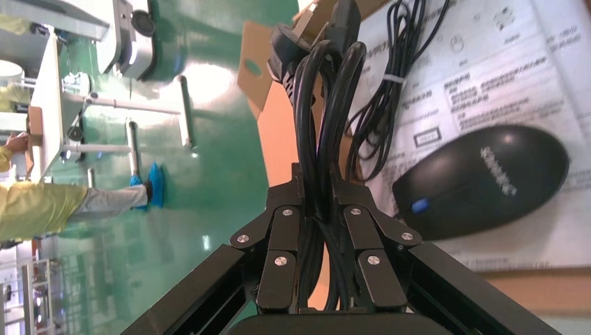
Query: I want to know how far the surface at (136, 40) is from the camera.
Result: Roughly 2151 mm from the viewpoint.
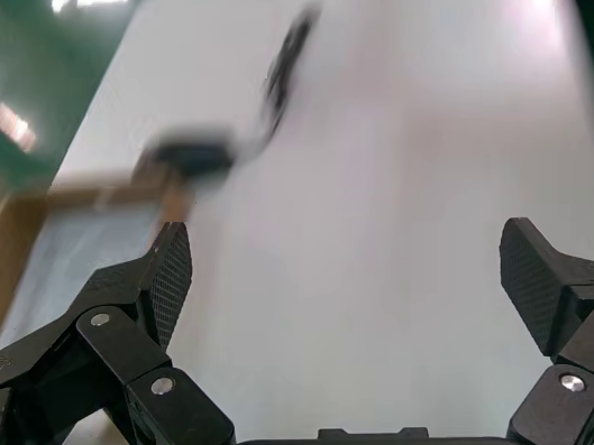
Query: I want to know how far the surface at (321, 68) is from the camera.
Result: Roughly 582 mm from the viewpoint.
